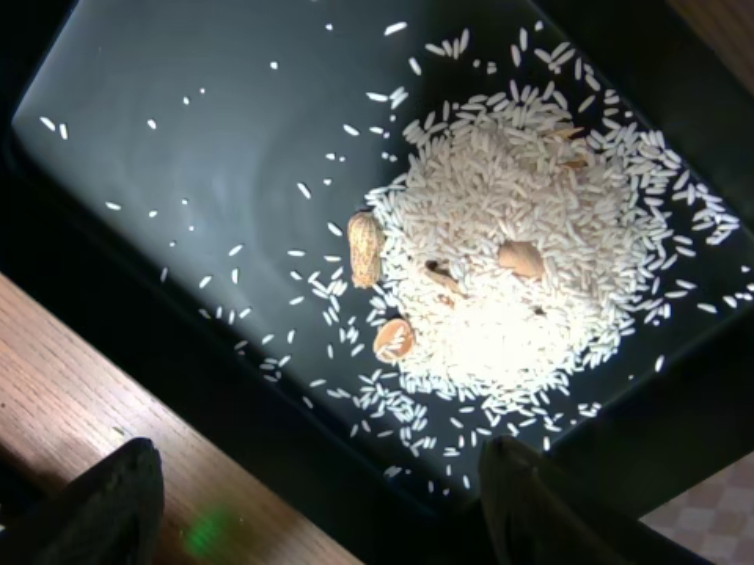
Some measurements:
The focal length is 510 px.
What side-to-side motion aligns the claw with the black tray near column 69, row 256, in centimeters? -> left: 9.4
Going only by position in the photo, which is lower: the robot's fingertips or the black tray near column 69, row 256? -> the robot's fingertips
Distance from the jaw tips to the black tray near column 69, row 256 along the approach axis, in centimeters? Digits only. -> 10.8
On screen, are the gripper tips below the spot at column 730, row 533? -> no
